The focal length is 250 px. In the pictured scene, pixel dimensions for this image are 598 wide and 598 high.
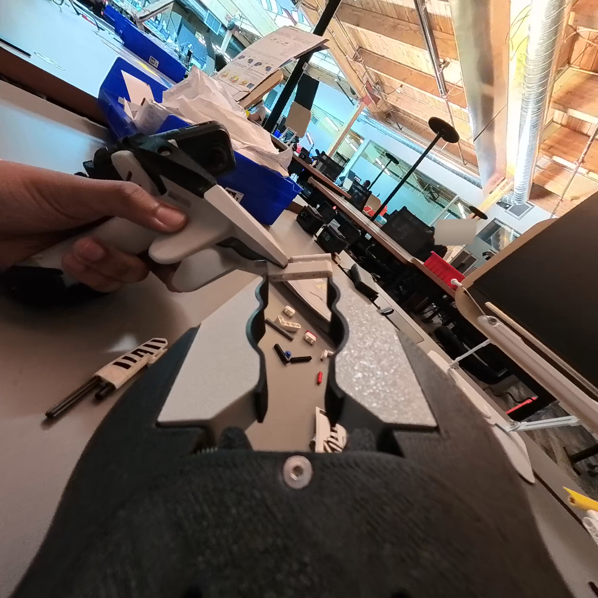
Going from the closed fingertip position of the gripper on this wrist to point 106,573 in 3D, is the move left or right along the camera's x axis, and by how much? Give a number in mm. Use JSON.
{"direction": "left", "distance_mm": 29}

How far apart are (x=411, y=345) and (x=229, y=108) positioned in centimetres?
49.4

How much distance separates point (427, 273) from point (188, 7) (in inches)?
221.70

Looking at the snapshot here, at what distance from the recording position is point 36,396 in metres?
0.126

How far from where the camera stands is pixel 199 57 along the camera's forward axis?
383.4cm

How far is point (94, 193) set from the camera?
0.440 feet

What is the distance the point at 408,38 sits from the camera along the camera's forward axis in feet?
13.292

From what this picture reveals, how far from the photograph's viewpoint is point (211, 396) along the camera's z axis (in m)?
0.068

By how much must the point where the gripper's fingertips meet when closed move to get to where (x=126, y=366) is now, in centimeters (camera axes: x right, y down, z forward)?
(-10.6, 5.6, 0.2)

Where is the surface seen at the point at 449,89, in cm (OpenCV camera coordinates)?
(258.7, -359.0, 430.1)

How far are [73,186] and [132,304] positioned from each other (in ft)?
0.305

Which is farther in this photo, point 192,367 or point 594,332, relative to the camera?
point 594,332

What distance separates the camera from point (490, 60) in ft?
9.173

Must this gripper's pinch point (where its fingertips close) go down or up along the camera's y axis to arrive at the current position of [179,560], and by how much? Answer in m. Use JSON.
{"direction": "down", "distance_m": 0.056}

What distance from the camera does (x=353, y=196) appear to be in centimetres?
416.7

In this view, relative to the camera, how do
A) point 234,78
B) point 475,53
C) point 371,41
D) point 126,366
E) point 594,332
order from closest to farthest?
point 126,366, point 594,332, point 234,78, point 475,53, point 371,41

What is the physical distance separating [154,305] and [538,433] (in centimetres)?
469.4

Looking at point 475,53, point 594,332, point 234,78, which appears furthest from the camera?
point 475,53

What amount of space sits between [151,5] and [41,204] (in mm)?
2449

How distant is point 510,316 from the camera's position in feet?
1.269

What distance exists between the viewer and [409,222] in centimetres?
260.0

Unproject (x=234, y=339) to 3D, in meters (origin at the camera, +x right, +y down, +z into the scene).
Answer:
(-0.022, 0.014, 0.088)

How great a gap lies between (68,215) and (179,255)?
0.207ft

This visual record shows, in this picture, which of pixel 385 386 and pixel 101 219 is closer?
pixel 385 386

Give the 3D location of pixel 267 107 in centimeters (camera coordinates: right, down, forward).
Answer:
(-42.3, -254.1, 332.6)

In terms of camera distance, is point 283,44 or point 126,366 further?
point 283,44

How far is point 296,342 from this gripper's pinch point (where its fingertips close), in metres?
0.155
